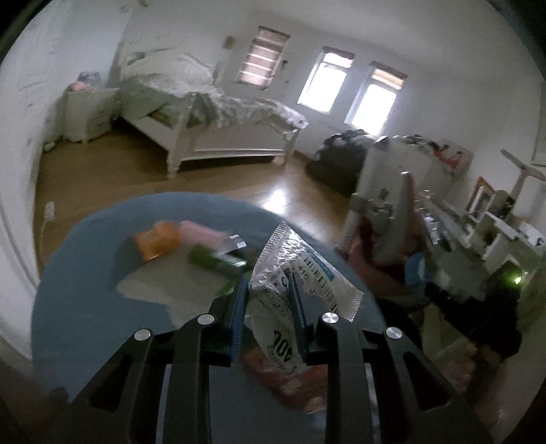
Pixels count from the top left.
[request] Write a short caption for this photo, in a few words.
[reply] Gripper above a blue table in a bedroom
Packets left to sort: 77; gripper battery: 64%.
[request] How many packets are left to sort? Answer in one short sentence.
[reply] There are 77 packets left to sort.
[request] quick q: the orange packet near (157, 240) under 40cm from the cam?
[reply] yes
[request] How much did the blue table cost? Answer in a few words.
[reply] Can't tell from the photo.
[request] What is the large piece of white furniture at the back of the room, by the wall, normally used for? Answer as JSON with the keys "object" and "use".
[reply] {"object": "bed", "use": "sleeping"}
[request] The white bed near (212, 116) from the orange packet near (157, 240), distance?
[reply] 146.6cm
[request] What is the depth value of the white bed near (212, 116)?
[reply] 141.7cm
